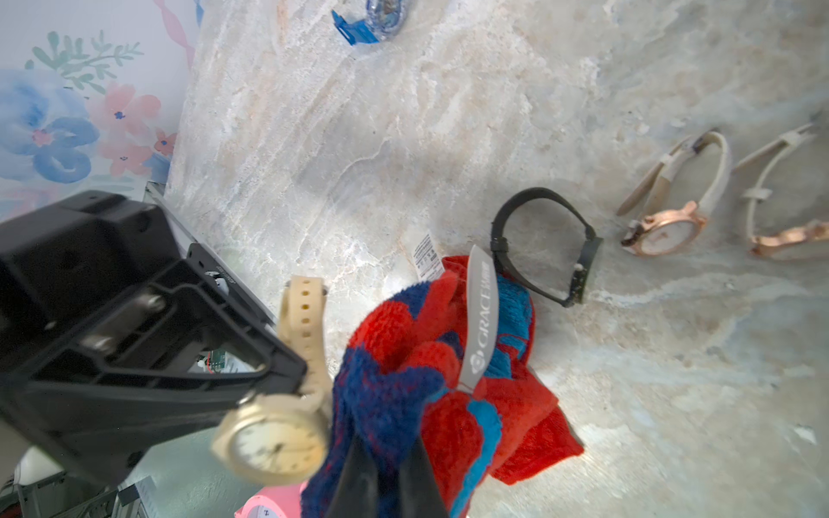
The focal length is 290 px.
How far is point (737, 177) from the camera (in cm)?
16.1
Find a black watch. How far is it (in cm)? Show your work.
Location: (499, 247)
Endpoints: (496, 217), (591, 265)
Size in the image = √((591 - 496)² + (265 - 217)²) = 106 px
True size ≈ 7.5 cm
Distance from the camera = focal length × true size / size in the image = 290 × 7.5 / 106 = 20.5 cm
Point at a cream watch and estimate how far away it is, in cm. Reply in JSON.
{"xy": [272, 436], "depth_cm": 8.9}
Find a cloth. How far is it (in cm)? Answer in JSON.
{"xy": [398, 367], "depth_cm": 8.3}
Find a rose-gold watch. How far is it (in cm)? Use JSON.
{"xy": [663, 231], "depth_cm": 16.4}
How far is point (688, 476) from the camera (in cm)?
17.2
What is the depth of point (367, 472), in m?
0.066
